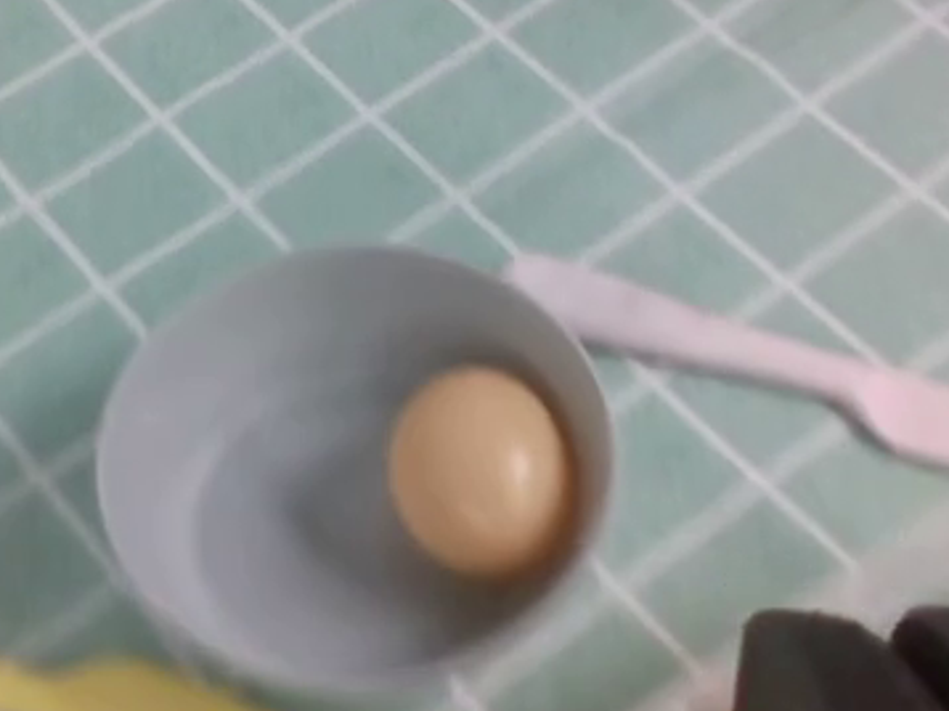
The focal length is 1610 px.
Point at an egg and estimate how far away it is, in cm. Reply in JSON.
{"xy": [481, 465], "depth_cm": 39.2}
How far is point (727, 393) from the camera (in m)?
0.435
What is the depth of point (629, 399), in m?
0.437
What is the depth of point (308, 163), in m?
0.495
